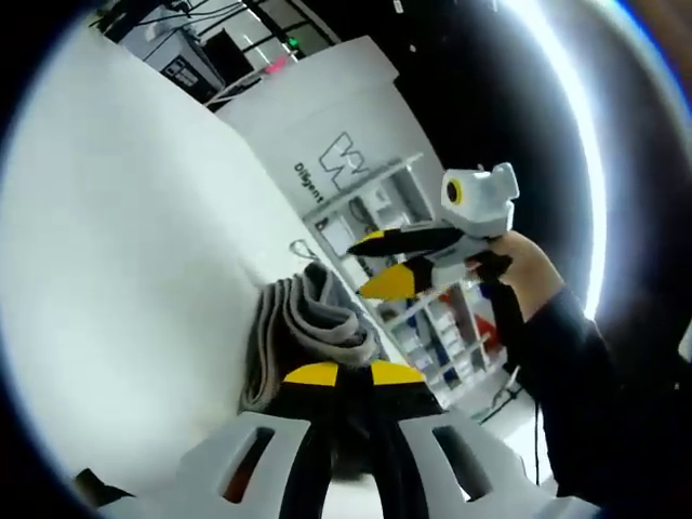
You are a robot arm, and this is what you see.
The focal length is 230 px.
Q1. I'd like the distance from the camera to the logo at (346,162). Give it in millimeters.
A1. 2521

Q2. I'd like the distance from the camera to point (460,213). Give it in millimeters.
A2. 237

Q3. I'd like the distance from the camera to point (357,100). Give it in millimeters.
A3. 2233

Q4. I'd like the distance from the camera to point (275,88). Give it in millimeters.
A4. 1881

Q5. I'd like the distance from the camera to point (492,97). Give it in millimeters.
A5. 1503

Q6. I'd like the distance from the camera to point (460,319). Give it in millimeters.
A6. 3233

